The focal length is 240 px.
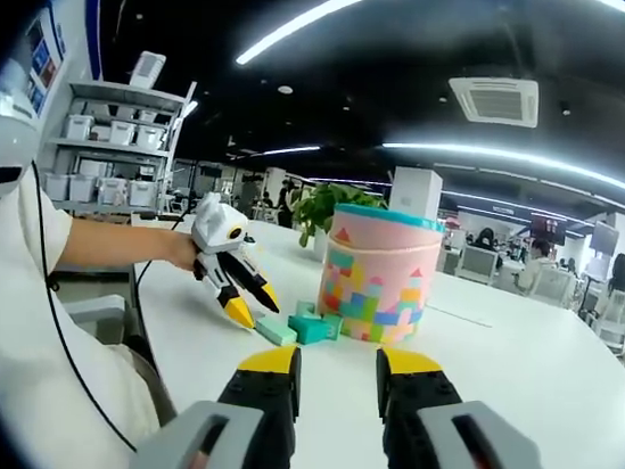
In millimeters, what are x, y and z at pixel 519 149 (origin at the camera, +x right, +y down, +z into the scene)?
(3221, -1389, 2525)

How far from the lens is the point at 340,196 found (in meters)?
0.77

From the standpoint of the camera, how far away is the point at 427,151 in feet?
14.11

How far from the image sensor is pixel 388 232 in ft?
1.06

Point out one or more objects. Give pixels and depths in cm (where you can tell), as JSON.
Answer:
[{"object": "blocks", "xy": [302, 327], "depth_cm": 31.5}, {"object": "potted plant", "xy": [331, 202]}, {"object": "table", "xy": [516, 373]}, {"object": "tub", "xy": [377, 277], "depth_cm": 33.1}]

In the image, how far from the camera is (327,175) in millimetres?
5485

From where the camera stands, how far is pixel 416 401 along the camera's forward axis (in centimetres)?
6.1

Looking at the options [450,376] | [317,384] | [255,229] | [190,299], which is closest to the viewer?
[317,384]

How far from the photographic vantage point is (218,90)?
3.29 m

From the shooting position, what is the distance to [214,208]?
0.33 meters

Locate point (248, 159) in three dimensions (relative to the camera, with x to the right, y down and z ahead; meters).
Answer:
(-1.603, -1.858, 5.625)

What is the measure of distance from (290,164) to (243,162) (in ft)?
3.99

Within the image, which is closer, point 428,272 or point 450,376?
point 450,376

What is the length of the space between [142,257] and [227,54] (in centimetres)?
320.2

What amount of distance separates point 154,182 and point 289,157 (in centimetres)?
394.5

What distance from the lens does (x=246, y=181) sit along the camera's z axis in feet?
17.92

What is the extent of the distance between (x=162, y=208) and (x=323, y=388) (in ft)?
7.41

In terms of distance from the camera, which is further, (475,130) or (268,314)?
(475,130)
